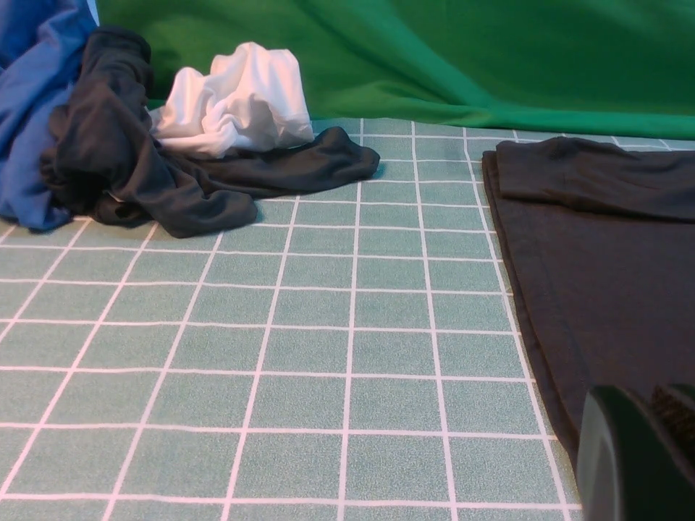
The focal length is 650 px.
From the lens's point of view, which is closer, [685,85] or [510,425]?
[510,425]

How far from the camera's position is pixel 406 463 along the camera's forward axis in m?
0.294

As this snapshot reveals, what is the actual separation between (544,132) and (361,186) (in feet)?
0.682

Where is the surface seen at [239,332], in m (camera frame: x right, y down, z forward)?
(-0.060, 0.041, 0.373)

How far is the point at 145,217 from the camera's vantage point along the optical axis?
18.84 inches

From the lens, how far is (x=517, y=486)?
0.928ft

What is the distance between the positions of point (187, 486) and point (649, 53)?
0.535 meters

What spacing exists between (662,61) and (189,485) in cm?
54.0

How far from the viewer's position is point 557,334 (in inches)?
14.45

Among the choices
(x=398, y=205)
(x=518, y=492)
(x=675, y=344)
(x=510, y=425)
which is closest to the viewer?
(x=518, y=492)

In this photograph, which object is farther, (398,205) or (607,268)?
(398,205)

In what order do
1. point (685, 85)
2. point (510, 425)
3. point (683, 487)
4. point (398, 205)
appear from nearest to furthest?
point (683, 487)
point (510, 425)
point (398, 205)
point (685, 85)

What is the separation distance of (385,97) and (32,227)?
33.0 centimetres

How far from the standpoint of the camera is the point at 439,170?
0.553 meters

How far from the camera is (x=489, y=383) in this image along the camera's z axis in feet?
1.108

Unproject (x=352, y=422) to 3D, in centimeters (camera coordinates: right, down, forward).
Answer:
(0.2, 7.8, 31.5)

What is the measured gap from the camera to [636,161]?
0.521m

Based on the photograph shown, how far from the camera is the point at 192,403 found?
326mm

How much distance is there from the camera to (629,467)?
8.9 centimetres

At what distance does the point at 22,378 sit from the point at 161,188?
166 mm

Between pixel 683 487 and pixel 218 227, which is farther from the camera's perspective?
pixel 218 227

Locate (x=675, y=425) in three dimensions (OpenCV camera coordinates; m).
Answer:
(0.050, 0.025, 0.096)

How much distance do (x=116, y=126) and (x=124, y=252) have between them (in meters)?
0.088
